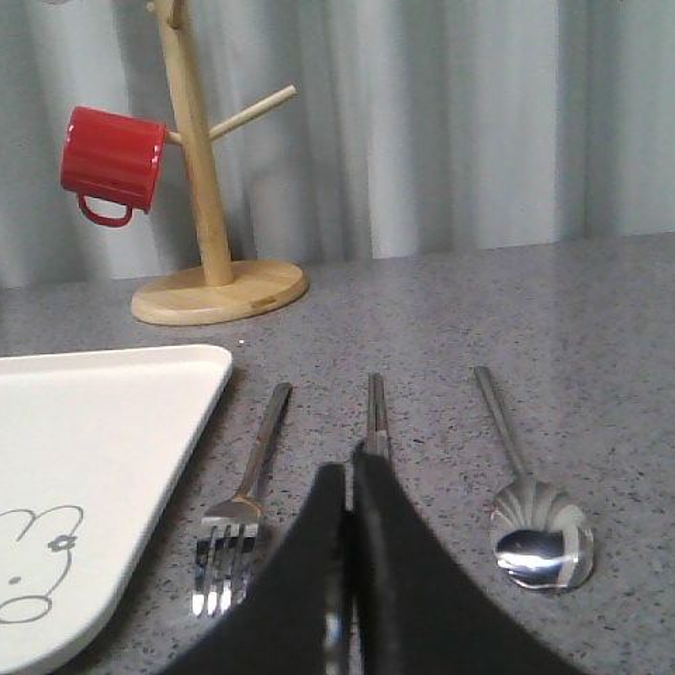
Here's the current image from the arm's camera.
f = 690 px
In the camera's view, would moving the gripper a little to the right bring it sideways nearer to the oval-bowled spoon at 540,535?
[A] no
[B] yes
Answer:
B
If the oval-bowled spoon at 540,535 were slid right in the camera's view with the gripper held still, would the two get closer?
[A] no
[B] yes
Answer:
A
